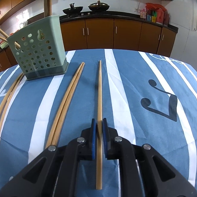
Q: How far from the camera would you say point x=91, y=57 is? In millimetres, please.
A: Around 261mm
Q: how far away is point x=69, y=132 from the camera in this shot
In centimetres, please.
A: Around 12.4cm
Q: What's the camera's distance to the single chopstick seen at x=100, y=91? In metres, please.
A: Around 0.169m
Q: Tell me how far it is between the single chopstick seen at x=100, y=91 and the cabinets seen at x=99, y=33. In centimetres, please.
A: Around 124.2cm
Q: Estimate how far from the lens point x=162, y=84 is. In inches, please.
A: Around 7.4in
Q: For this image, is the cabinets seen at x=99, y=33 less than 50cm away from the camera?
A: Nope
